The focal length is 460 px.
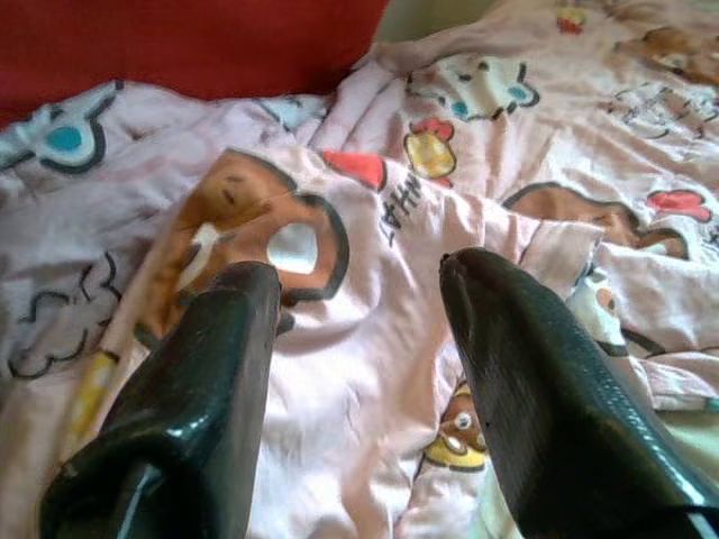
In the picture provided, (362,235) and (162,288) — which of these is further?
(362,235)

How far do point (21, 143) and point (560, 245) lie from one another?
0.425 metres

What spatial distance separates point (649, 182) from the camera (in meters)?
0.500

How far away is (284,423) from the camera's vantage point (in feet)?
0.859

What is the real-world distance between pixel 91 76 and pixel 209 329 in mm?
412

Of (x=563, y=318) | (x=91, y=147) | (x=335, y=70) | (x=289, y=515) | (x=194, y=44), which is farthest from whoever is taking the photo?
(x=335, y=70)

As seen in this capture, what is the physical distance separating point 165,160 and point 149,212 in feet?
0.177

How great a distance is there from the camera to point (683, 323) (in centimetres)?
35.9

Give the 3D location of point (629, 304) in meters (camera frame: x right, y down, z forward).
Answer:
(0.223, 0.033, 0.364)

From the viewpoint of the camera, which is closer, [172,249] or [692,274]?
[172,249]

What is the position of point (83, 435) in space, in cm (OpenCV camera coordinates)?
(-16.4, 10.2, 26.4)

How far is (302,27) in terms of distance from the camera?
1.664 ft

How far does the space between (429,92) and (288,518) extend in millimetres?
533

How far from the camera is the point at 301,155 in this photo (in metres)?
0.327

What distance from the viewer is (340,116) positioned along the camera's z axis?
507 mm

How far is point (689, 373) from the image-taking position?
34.4 cm

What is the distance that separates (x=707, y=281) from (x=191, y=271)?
0.408 m

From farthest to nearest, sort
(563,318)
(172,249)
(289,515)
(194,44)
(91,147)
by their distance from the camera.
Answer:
(194,44), (91,147), (172,249), (289,515), (563,318)

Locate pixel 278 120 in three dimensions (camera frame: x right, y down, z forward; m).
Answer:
(-0.086, -0.154, 0.475)

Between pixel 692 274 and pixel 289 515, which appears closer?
pixel 289 515

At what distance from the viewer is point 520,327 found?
0.220 feet

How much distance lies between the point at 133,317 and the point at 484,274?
0.889ft

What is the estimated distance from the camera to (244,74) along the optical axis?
1.644 ft
